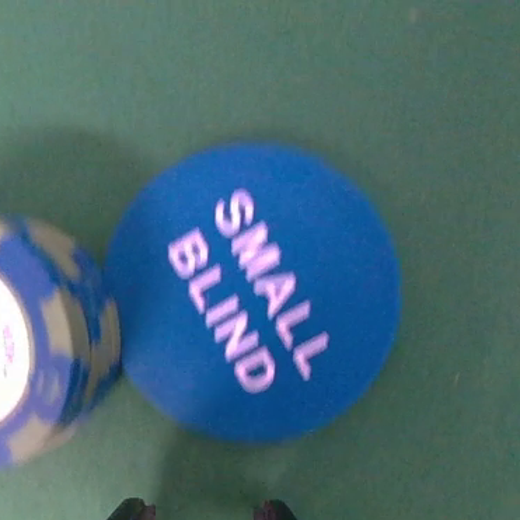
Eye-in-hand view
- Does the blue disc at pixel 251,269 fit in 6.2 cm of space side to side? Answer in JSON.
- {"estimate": true}
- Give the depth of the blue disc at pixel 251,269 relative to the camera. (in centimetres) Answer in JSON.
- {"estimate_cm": 8.8}
